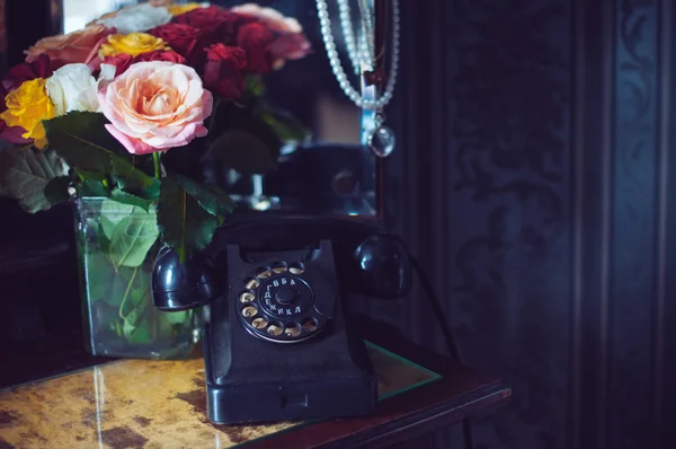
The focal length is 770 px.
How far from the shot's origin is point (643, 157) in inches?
46.5

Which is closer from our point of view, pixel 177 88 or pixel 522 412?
pixel 177 88

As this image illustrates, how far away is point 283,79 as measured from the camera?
1165mm

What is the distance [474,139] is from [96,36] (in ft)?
1.95

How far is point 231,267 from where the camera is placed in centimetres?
80

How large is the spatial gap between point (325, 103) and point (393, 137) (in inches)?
4.7

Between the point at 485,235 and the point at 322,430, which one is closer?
the point at 322,430

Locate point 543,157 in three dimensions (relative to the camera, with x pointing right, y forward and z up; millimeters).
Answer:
(320, 1201, 104)

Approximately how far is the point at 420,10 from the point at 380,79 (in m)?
0.17

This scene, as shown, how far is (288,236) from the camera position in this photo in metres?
0.83

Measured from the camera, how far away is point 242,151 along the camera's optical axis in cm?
97

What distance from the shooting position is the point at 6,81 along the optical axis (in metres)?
0.83

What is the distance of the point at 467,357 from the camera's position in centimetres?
128

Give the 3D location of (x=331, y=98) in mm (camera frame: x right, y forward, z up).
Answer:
(-9, 1143, 186)

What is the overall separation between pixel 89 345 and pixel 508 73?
2.38 ft

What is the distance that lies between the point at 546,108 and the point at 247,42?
49 cm

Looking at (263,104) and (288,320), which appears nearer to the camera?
(288,320)

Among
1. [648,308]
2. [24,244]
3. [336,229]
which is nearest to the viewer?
[336,229]

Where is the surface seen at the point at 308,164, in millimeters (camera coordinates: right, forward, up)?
(-45, 1153, 90)

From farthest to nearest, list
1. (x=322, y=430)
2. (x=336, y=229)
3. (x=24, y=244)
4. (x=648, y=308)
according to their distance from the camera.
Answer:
(x=648, y=308)
(x=24, y=244)
(x=336, y=229)
(x=322, y=430)

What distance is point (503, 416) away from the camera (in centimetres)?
129

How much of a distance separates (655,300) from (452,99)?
17.6 inches

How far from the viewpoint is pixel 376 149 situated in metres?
1.09
